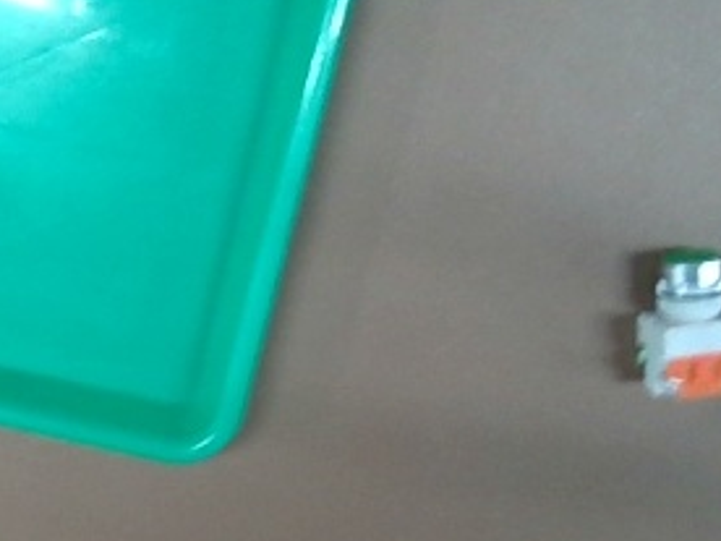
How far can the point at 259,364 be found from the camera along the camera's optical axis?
471 millimetres

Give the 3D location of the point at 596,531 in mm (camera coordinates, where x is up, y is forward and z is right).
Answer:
(-131, 515, 117)

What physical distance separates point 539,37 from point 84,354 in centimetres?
24.3

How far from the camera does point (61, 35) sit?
16.91 inches

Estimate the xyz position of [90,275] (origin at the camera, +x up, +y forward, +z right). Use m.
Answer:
(-0.002, 0.450, -0.122)

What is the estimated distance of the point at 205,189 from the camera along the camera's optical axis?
45.1 centimetres

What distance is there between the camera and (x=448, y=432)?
1.616 feet

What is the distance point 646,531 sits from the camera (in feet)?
1.704

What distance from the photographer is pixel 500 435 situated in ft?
1.629

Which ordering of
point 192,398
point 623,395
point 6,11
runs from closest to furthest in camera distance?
point 6,11
point 192,398
point 623,395

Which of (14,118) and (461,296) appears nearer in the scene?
(14,118)

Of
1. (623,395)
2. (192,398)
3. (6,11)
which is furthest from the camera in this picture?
(623,395)

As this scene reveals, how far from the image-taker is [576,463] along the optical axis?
0.506m

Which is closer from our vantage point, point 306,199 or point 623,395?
point 306,199

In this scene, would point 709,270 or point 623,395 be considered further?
point 623,395

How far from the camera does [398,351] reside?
480 millimetres

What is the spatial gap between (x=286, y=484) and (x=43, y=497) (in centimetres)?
11.9

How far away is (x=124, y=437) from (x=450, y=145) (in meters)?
0.195

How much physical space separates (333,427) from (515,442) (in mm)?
90

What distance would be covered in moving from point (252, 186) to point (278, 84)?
0.145 feet

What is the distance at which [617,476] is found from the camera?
51.1 centimetres

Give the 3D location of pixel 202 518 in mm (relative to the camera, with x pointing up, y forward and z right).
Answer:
(-121, 482, -77)

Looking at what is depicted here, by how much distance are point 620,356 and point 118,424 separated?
0.238m
